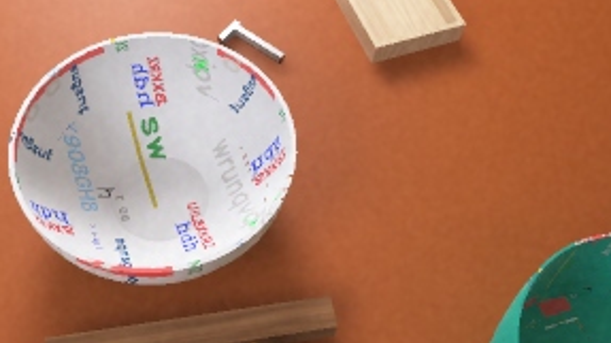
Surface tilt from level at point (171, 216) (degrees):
0°
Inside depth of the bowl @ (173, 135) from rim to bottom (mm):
53mm
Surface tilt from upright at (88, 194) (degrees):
57°
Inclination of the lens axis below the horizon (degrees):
58°
